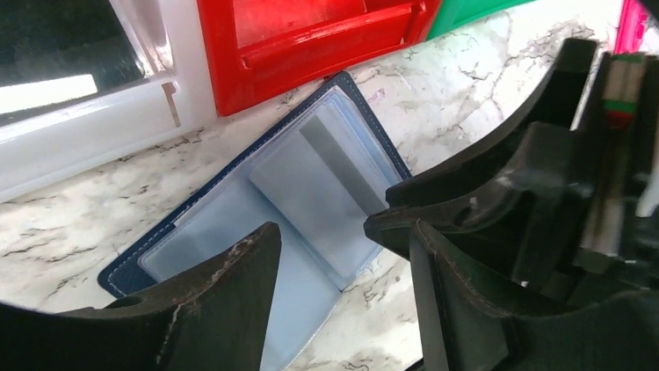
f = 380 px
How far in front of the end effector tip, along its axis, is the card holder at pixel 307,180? About 53 mm.
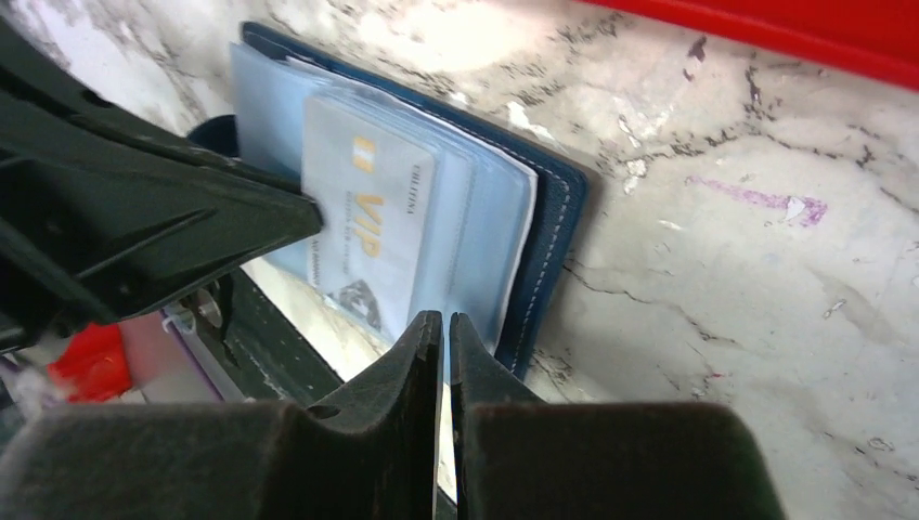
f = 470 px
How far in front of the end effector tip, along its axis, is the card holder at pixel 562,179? About 12 mm.
